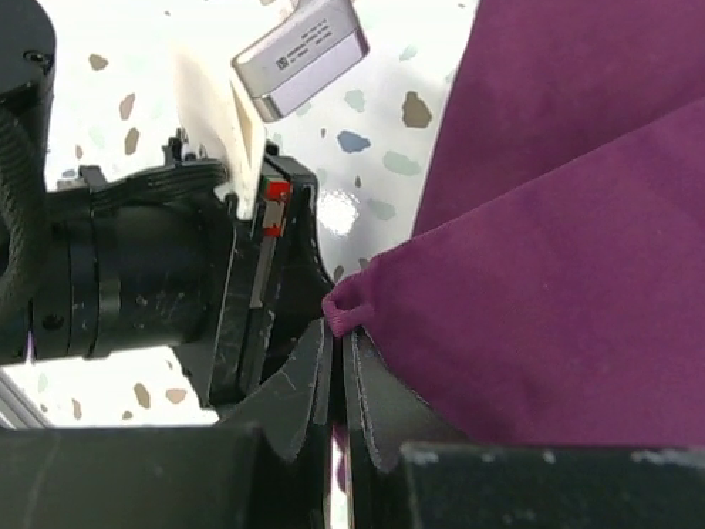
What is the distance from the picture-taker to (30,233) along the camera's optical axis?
135 millimetres

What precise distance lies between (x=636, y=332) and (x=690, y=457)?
0.179 metres

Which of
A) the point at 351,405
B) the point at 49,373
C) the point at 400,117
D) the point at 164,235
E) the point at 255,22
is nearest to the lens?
the point at 351,405

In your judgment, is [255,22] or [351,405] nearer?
[351,405]

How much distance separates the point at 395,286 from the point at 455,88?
0.143 metres

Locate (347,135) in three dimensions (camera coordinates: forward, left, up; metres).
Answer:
(0.304, 0.003, 0.070)

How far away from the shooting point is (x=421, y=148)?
28.7 cm

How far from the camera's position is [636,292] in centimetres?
19.7

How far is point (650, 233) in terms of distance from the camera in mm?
202

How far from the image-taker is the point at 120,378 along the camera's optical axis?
415 millimetres

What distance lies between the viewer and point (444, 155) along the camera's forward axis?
270 millimetres

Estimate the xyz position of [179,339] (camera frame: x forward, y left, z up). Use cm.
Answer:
(20.0, 6.2, -2.7)

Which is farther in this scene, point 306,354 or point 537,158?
point 537,158

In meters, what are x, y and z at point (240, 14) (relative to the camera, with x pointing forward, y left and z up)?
(0.158, 0.032, 0.071)

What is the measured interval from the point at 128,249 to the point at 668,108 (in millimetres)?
214

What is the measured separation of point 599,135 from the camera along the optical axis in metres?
0.240

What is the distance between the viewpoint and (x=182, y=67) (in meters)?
0.181

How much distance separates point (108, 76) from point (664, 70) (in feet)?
1.087

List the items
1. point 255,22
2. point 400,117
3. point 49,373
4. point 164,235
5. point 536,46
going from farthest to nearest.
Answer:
point 49,373 > point 400,117 > point 536,46 > point 164,235 > point 255,22

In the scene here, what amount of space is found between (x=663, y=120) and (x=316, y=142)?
0.563 feet

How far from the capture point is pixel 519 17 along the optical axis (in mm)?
252

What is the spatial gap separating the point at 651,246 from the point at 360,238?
15.0cm

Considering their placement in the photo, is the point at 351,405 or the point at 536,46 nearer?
the point at 351,405
